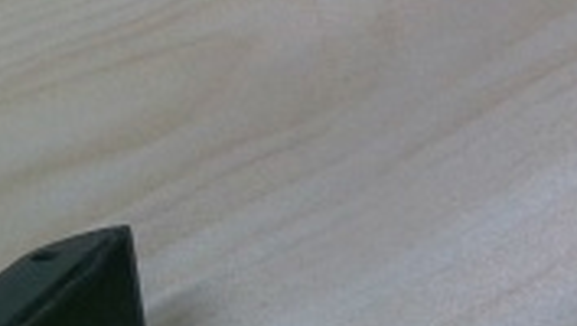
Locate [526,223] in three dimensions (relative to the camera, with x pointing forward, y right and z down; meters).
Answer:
(0.101, 0.035, 0.009)

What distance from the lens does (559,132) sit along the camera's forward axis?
108mm

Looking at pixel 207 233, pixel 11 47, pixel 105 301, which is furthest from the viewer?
pixel 11 47

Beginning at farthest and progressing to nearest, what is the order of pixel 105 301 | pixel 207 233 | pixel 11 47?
pixel 11 47
pixel 207 233
pixel 105 301

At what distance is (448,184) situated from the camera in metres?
0.106

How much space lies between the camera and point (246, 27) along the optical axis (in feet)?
0.420

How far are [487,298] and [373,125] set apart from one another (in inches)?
1.33

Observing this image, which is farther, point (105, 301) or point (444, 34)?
point (444, 34)

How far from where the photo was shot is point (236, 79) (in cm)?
12.3

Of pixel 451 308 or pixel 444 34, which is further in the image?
pixel 444 34

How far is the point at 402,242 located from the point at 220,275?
0.088ft

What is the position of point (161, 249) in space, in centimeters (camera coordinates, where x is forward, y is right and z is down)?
(10.8, -1.8, 1.3)

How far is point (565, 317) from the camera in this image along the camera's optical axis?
9.3cm

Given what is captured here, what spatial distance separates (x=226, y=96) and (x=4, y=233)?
0.039 meters

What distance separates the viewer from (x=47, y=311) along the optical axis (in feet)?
0.235

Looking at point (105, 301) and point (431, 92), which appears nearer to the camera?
point (105, 301)

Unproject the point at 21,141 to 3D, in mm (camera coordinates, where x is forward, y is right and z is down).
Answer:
(123, -42, -3)

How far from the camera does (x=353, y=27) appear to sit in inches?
4.91

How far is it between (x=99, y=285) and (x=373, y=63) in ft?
0.201

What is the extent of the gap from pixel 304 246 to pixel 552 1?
63mm

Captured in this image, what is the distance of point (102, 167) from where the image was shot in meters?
0.118

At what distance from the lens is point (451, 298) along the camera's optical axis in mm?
97

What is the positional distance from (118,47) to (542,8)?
2.93 inches
